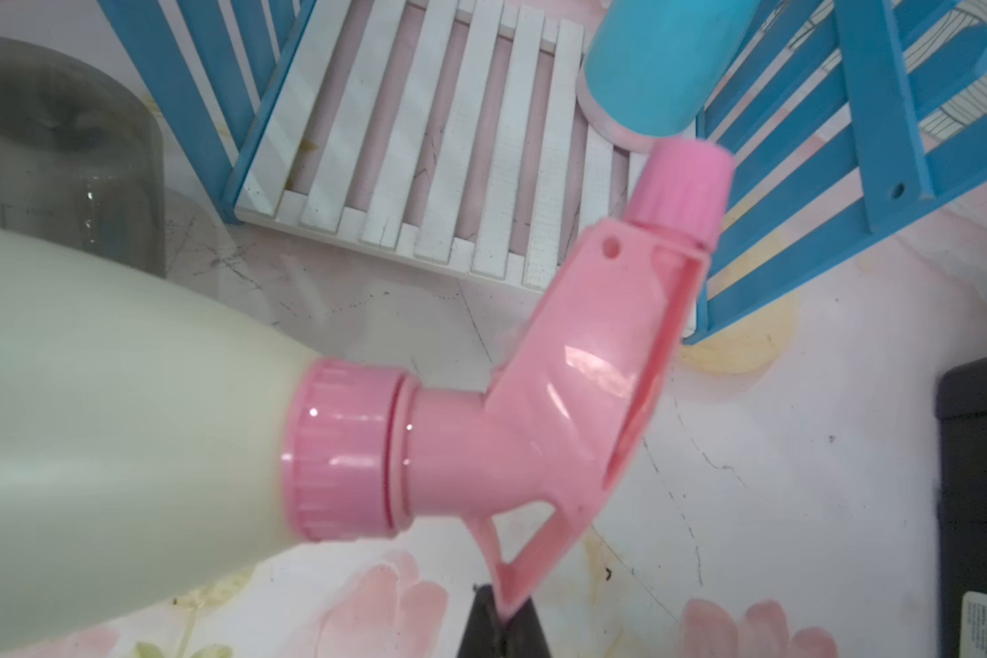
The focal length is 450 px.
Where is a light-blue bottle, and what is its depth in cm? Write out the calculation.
Position in the image: (678, 18)
Edge pixels: (606, 13), (724, 71)
Apparent size = √((724 - 606)² + (71 - 13)²) = 131 px
Actual size ≈ 7.5 cm
Depth = focal length × actual size / apparent size = 450 × 7.5 / 131 = 25.8 cm
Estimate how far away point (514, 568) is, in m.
0.084
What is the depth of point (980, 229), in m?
0.405
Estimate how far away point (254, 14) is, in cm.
22.4
